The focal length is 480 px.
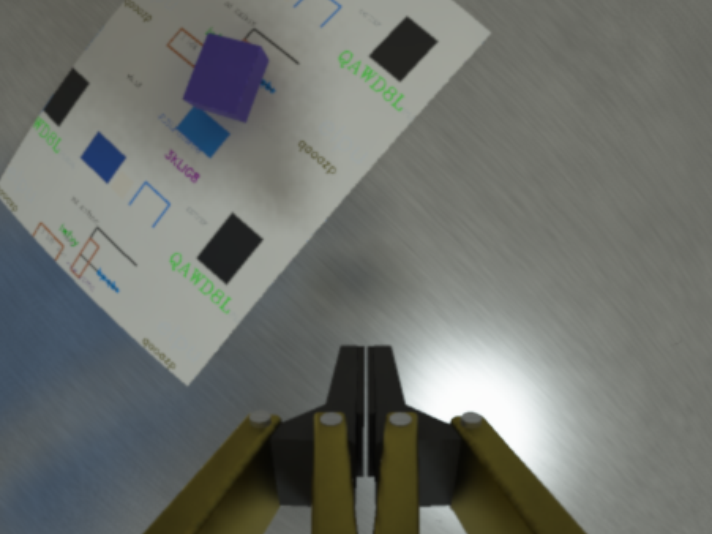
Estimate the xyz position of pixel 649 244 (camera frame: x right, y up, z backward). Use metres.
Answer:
(0.162, 0.012, -0.230)

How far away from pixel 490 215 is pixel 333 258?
7.9 cm

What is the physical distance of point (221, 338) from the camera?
8.82 inches

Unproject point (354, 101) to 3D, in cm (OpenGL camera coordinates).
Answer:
(-0.1, 7.6, -21.0)

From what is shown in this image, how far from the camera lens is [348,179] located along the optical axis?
215mm

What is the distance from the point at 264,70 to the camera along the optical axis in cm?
20.6

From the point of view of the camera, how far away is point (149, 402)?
239 mm

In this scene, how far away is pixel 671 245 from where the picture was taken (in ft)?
0.754

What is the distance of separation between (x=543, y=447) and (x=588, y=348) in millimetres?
62

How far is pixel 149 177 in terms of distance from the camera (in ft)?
0.702

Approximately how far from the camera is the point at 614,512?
0.252 metres

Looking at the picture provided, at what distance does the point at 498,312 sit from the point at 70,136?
9.37 inches

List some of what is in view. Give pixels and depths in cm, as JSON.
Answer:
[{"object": "block", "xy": [226, 76], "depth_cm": 18.8}, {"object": "book", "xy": [215, 184], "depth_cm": 21.5}]

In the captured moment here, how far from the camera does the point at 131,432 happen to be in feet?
0.791
